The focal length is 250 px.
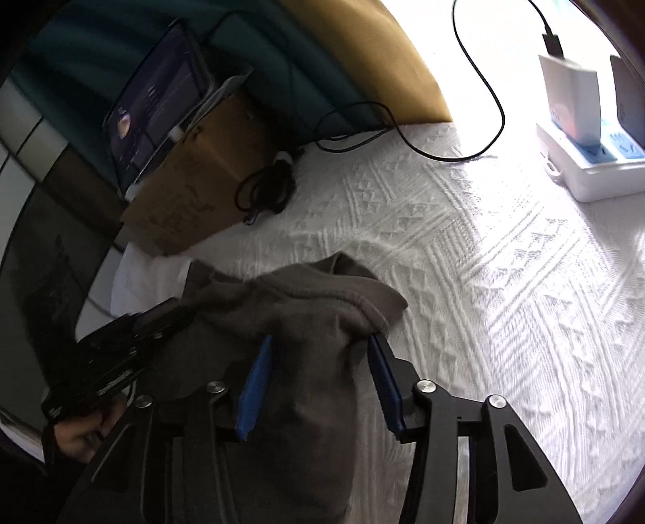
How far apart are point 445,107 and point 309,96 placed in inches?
5.65

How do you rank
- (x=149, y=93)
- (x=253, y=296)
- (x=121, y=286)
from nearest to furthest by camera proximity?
1. (x=253, y=296)
2. (x=149, y=93)
3. (x=121, y=286)

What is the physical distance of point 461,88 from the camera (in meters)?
0.195

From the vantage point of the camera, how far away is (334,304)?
0.118 metres

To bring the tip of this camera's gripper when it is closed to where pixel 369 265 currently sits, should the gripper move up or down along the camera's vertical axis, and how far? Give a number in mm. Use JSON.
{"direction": "up", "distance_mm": 41}

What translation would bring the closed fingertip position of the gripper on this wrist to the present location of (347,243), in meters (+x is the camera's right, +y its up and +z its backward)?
(0.018, 0.058, -0.044)

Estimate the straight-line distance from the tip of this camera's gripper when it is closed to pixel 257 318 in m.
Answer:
0.044

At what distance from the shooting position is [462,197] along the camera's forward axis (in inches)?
5.56

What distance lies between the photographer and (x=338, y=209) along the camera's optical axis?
20.2 cm

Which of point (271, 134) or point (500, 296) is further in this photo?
point (271, 134)

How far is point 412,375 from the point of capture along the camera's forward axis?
0.084 m

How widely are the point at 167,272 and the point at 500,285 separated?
1.057 feet

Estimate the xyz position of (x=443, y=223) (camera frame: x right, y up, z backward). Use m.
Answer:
(0.078, 0.031, -0.141)

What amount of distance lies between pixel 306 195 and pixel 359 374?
18.4 centimetres

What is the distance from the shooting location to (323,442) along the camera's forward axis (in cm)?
9.2

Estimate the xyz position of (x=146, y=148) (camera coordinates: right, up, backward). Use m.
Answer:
(-0.219, 0.157, -0.225)

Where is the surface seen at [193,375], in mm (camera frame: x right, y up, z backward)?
(-100, -80, -166)

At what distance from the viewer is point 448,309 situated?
115 millimetres

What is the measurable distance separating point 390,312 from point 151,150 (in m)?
0.314

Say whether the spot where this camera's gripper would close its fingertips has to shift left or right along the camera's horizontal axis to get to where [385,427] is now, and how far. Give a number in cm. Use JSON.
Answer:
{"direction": "right", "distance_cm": 3.1}

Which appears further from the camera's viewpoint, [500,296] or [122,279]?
[122,279]

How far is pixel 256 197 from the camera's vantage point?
25.2 centimetres

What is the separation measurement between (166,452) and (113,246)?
467 mm

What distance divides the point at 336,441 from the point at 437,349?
6.5 centimetres

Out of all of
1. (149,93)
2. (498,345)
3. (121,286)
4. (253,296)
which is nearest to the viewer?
(498,345)

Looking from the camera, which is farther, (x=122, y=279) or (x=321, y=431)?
(x=122, y=279)

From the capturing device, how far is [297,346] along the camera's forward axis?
115 mm
